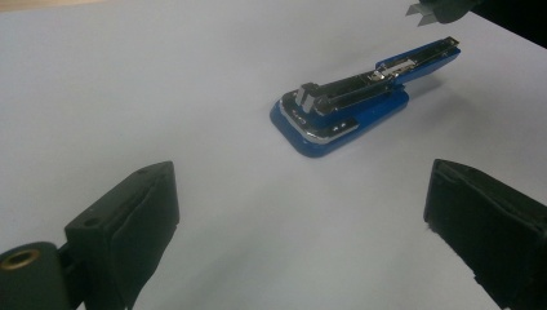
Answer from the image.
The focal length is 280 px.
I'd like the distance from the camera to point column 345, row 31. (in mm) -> Close to 345mm.
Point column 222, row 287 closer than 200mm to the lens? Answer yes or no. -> yes
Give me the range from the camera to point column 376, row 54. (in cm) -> That's 32.3cm.
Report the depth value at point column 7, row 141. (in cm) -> Roughly 17.3cm from the viewpoint.
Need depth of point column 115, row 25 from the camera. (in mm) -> The depth is 266mm.
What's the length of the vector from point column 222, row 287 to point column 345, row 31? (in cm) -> 31.9cm or so.
